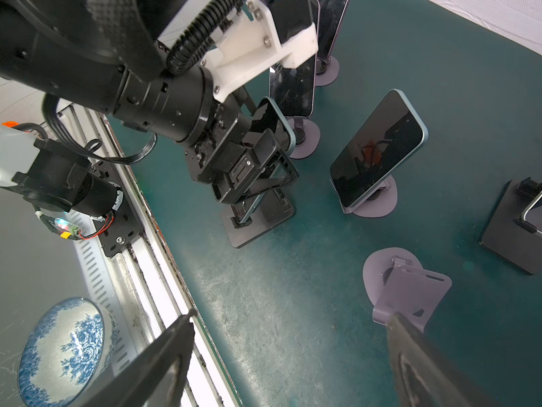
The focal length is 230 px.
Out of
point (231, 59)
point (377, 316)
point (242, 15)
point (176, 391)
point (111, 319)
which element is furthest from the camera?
point (111, 319)

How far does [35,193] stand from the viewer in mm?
323

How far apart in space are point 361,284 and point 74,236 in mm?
489

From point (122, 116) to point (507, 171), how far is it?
0.48 meters

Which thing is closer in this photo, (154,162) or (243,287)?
(243,287)

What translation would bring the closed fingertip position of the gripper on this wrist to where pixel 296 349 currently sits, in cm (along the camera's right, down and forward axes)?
(2.8, 13.5, 21.2)

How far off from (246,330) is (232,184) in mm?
228

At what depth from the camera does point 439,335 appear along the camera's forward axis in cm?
27.3

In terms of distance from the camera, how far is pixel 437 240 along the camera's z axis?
0.31m

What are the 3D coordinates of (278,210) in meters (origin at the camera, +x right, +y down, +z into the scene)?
(0.016, 0.010, 0.375)

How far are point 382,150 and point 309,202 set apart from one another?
14.7 centimetres

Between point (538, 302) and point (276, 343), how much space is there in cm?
33.4

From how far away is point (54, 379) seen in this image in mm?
340

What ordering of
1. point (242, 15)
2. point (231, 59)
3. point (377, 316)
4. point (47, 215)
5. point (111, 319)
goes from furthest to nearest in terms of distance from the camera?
point (47, 215) → point (111, 319) → point (377, 316) → point (231, 59) → point (242, 15)

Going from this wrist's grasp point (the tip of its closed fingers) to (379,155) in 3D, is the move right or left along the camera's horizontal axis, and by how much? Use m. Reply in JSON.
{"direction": "right", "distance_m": 0.122}

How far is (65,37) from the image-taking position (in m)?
0.10

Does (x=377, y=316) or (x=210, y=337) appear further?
(x=210, y=337)

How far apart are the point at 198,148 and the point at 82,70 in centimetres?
8.0

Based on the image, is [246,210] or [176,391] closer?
[176,391]

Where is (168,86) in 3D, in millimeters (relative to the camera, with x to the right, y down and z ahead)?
(-66, -72, 153)

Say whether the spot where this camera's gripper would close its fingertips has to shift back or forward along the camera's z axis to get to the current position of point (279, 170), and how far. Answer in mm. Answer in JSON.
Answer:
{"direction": "forward", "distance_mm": 127}

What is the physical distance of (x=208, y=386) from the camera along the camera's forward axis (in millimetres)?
319

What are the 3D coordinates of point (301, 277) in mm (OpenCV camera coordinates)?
(48, 102, 337)

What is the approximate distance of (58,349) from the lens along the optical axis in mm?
357

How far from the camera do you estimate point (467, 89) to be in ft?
1.23

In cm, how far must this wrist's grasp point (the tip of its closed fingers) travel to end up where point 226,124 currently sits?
13.4

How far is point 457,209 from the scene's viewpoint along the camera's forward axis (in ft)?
1.03
